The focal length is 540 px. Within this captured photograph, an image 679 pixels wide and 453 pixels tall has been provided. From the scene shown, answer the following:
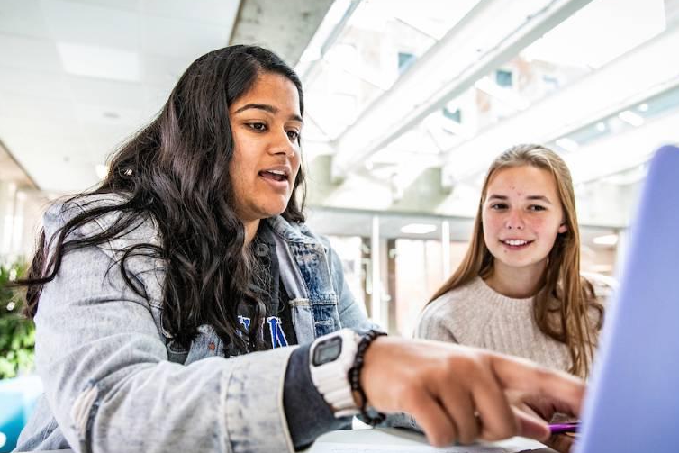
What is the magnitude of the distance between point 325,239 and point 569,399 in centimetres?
106

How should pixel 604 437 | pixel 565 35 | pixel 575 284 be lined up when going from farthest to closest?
pixel 565 35 > pixel 575 284 > pixel 604 437

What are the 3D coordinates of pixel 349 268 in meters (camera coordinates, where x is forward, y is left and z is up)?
(8.02, -0.15, -0.63)

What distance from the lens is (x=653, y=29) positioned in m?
3.75

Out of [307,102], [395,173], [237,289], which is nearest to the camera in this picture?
[237,289]

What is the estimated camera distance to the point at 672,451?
0.32m

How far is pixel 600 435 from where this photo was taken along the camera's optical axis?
0.29 m

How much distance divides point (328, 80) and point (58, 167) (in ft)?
14.1

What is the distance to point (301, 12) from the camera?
3.64 meters

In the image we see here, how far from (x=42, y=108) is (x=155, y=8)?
248 centimetres

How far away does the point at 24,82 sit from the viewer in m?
4.73

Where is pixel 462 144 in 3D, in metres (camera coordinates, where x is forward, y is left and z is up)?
(7.15, -1.62, 1.08)

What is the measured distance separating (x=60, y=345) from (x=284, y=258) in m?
0.66

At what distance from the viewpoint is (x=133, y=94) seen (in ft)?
16.2

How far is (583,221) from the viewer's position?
27.9ft

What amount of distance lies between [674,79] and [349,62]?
8.59 ft

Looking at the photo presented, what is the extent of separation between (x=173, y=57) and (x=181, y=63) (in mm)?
131

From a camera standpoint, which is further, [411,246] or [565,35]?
[411,246]

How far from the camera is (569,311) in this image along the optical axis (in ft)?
5.41

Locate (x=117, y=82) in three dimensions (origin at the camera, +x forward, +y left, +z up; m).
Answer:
(4.70, 1.91, 1.24)

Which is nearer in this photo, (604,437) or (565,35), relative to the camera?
(604,437)

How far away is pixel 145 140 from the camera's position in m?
1.22

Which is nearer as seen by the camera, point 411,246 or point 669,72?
point 669,72
